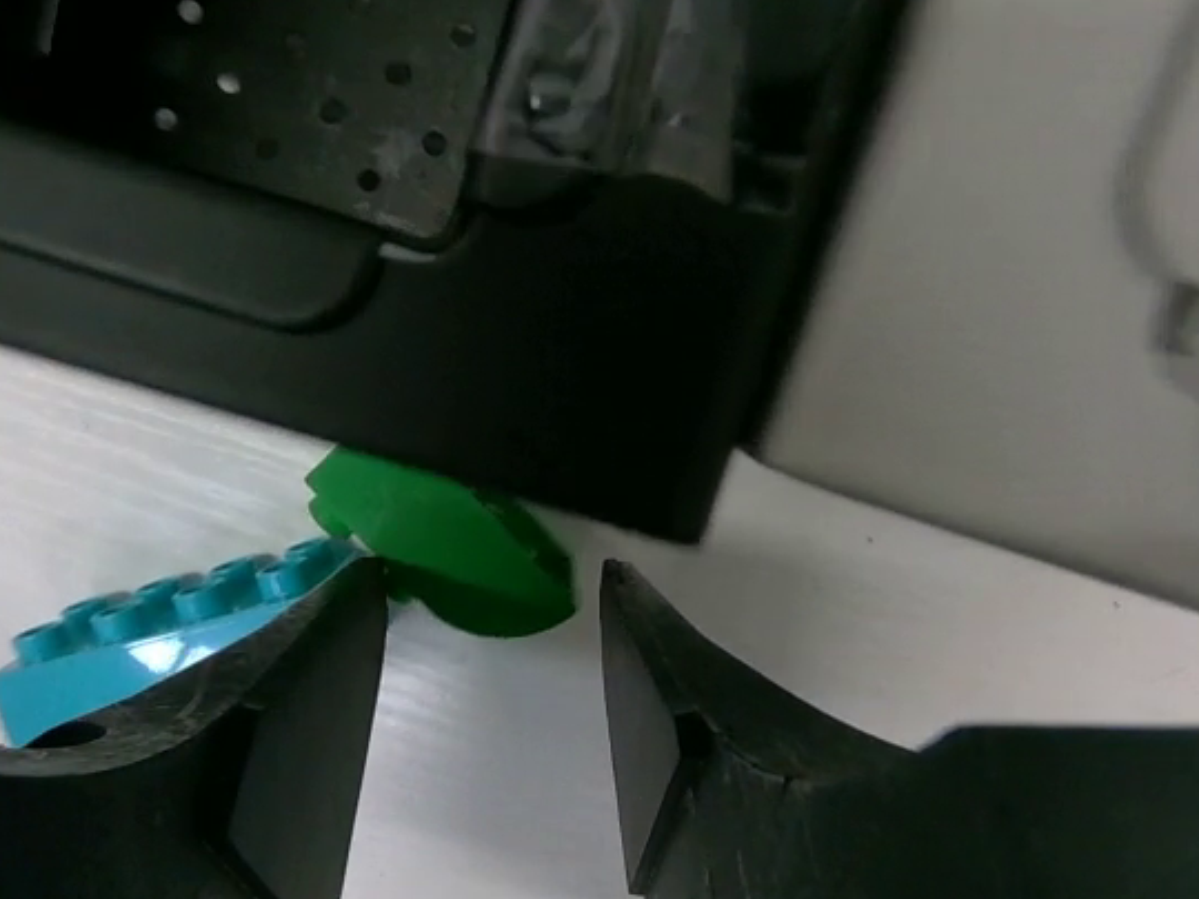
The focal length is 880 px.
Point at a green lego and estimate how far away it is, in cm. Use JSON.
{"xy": [467, 553], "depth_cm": 14.7}
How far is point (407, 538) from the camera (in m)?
0.147
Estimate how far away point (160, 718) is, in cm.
8.1
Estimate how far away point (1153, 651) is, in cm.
17.5
